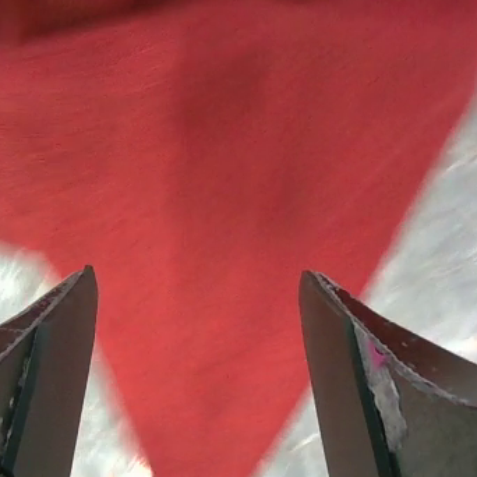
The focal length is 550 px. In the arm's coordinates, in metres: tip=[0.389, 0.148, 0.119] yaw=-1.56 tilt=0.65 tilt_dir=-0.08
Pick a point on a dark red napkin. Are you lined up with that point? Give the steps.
Dark red napkin: pixel (188, 82)
Where the gripper would land, going straight down: (183, 206)
Error right in the picture: about 0.003 m
Error up in the picture: about 0.054 m
Picture right, in the arm's axes = (cos(yaw), sin(yaw)) = (cos(-1.56), sin(-1.56)) = (0.011, -1.000)
Picture up, in the arm's axes = (-sin(yaw), cos(yaw)) = (1.000, 0.011)
Move = error right * picture right + error up * picture up = 0.003 * (0.011, -1.000) + 0.054 * (1.000, 0.011) = (0.054, -0.002) m
New position = tip + move = (0.389, 0.148) + (0.054, -0.002) = (0.443, 0.146) m
Length of the move = sqrt(0.054^2 + (-0.002)^2) = 0.054 m
Lined up (within 0.02 m)? 0.054 >= 0.02, so no
